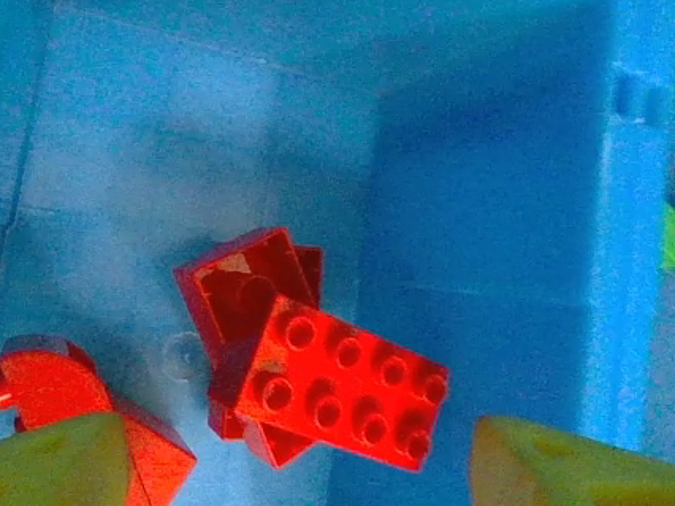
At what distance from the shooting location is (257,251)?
186 mm

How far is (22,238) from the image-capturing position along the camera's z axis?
189mm

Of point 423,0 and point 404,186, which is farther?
point 404,186

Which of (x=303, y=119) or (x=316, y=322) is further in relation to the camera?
(x=303, y=119)

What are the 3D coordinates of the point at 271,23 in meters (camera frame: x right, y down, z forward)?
(-0.021, -0.072, 0.189)

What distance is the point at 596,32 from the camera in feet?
0.52

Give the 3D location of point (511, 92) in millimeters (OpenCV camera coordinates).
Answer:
(51, -47, 184)

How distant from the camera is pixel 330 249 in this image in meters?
0.24

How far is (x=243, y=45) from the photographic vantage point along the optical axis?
0.21m

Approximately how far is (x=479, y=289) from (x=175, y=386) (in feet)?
0.35

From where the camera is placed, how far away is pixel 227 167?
0.722 ft

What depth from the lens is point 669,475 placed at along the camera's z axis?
7.4 cm

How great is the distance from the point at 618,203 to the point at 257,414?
10.3 cm

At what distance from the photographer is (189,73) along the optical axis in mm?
211

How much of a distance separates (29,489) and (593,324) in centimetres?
12.7

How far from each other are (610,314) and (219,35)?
0.15 metres

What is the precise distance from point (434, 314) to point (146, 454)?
98mm

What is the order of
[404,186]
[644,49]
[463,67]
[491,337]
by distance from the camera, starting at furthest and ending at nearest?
[404,186], [463,67], [491,337], [644,49]

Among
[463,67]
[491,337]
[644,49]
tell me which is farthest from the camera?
[463,67]

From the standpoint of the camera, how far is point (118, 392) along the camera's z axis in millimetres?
204

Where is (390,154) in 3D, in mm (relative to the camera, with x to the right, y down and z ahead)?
(20, -38, 239)
